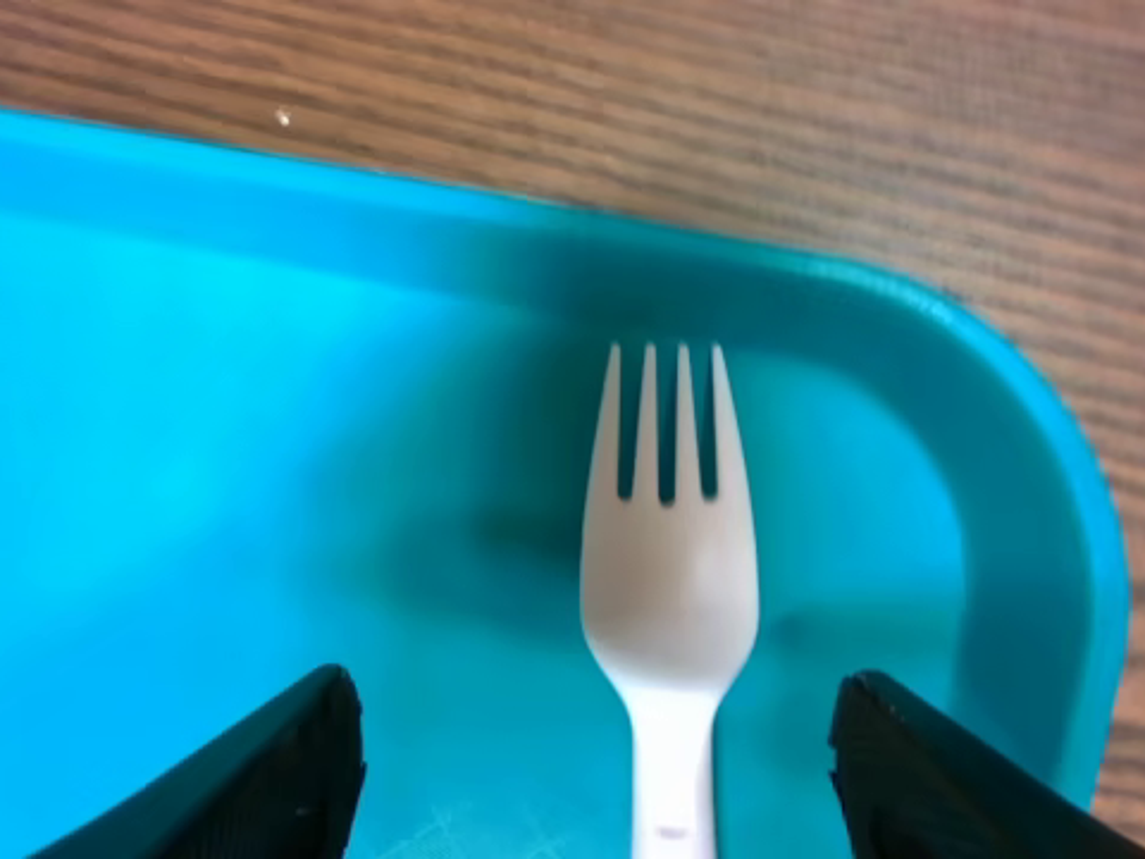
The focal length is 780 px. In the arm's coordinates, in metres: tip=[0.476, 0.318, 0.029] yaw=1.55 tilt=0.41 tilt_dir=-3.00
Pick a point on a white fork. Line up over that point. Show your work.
White fork: pixel (669, 552)
Where the gripper would land: (604, 663)
Error right in the picture ≈ 0.010 m
Error up in the picture ≈ 0.016 m
Picture right, in the arm's axes = (cos(yaw), sin(yaw)) = (cos(1.55), sin(1.55)) = (0.021, 1.000)
Picture up, in the arm's axes = (-sin(yaw), cos(yaw)) = (-1.000, 0.021)
Move = error right · picture right + error up · picture up = 0.010 · (0.021, 1.000) + 0.016 · (-1.000, 0.021) = (-0.016, 0.010) m
Goal = tip + move = (0.476, 0.318) + (-0.016, 0.010) = (0.460, 0.328) m
Distance to move = √((-0.016)² + 0.010²) = 0.019 m
Lined up before moving (within 0.02 m)? 0.019 < 0.02, so yes
